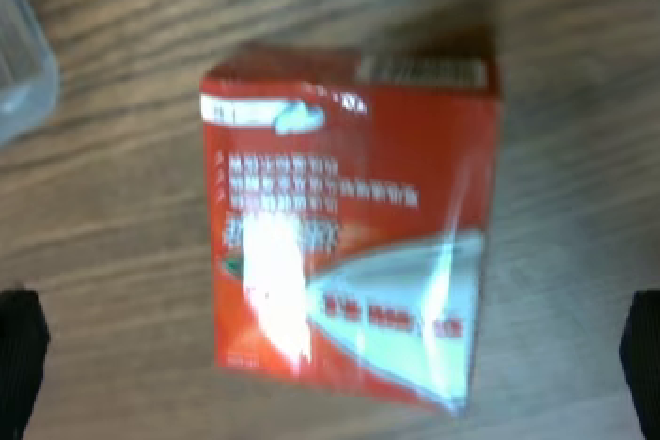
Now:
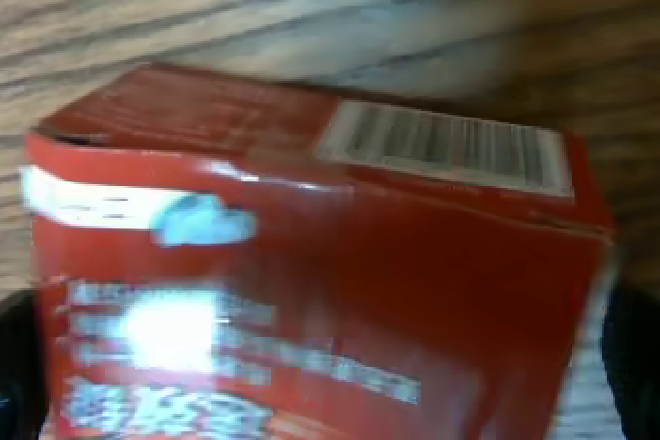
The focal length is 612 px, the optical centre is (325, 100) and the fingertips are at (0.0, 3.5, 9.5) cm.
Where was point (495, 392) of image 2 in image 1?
[456, 191]
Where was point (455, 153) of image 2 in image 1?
[427, 73]
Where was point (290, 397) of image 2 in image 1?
[349, 214]
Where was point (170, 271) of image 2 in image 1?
[281, 147]
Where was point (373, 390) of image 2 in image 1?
[394, 201]
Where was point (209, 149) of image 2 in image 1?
[299, 78]
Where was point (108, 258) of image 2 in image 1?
[247, 144]
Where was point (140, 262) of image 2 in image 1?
[265, 144]
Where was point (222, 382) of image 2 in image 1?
[311, 211]
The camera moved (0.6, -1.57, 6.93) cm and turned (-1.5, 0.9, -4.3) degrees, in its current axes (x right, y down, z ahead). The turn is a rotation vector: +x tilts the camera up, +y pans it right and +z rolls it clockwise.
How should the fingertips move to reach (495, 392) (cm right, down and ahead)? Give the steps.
In image 1: (456, 191)
Lens distortion: small
Without the rotation = (456, 191) rotated by (1.5, -0.9, 4.3) degrees = (439, 184)
Parallax in y = 184 - 392 = -208 px
Pixels from centre = 184 - 100 = 84 px
Depth = (focal length * move down - pixels from centre * move ahead) / parallax = (612 * (-1.57) - 84 * 6.93) / (-208) = (-960.84 - 582.12) / (-208) = -1542.96 / (-208) = 7.4 cm
Right of the camera = (x - centre x) * depth / focal length = (495 - 325) * 7.4 / 612 = 2.1 cm
Down from the camera = (y - centre y) * depth / focal length = (392 - 100) * 7.4 / 612 = 3.5 cm
From the fingertips = (right, down, depth) - fingertips = (2.1, 3.5, 7.4) - (0.0, 3.5, 9.5) = (2.1, 0.0, -2.1) cm
If I closed now, would that point be between the fingertips? maybe
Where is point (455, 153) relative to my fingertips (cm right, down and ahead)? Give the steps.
In image 1: (427, 73)
Lens distortion: small
Without the rotation = (427, 73) rotated by (1.5, -0.9, 4.3) degrees = (420, 64)
Parallax in y = 64 - 153 = -89 px
Pixels from centre = 64 - 100 = -36 px
Depth = (focal length * move down - pixels from centre * move ahead) / parallax = (612 * (-1.57) - (-36) * 6.93) / (-89) = (-960.84 - (-249.48)) / (-89) = -711.36 / (-89) = 8.0 cm
Right of the camera = (x - centre x) * depth / focal length = (455 - 325) * 8.0 / 612 = 1.7 cm
Down from the camera = (y - centre y) * depth / focal length = (153 - 100) * 8.0 / 612 = 0.7 cm
From the fingertips = (right, down, depth) - fingertips = (1.7, 0.7, 8.0) - (0.0, 3.5, 9.5) = (1.7, -2.8, -1.5) cm
If I closed now, would that point be between the fingertips? no
